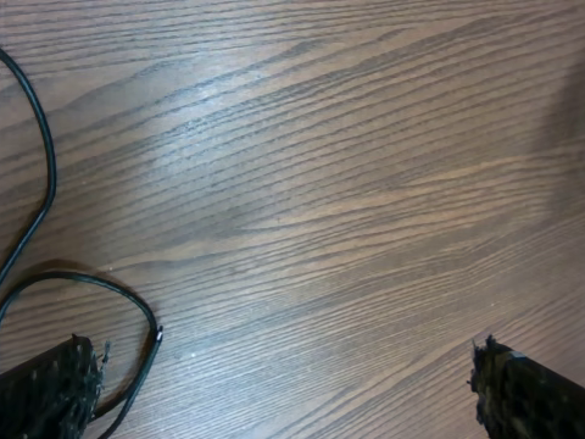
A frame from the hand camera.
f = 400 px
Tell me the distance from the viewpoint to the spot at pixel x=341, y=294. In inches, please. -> The spot at pixel x=341, y=294 sits about 12.9 in away.
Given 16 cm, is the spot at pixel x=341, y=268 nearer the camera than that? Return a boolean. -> False
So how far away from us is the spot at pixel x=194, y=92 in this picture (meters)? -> Around 0.262 m.
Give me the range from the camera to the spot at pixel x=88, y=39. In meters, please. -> The spot at pixel x=88, y=39 sits about 0.236 m away.
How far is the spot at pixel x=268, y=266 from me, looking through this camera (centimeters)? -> Somewhere near 30.1 cm.
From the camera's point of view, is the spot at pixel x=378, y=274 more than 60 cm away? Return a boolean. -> False
